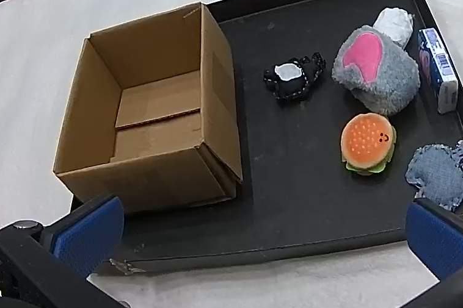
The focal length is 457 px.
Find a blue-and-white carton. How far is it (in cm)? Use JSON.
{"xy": [436, 68], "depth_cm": 40.4}
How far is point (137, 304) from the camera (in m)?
0.385
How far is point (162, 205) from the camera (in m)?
0.419
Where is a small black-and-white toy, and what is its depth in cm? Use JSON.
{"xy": [291, 76], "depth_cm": 48.6}
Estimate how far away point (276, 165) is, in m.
0.446
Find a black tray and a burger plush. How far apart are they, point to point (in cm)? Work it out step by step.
Black tray: at (311, 237), depth ≈ 38.6 cm
Burger plush: at (366, 144), depth ≈ 39.8 cm
Difference in the image plane ≈ 9.5 cm
Depth difference = 39.8 - 38.6 = 1.2 cm
Distance = √(difference in the image plane² + depth difference²) = √(9.5² + 1.2²) = 9.6 cm
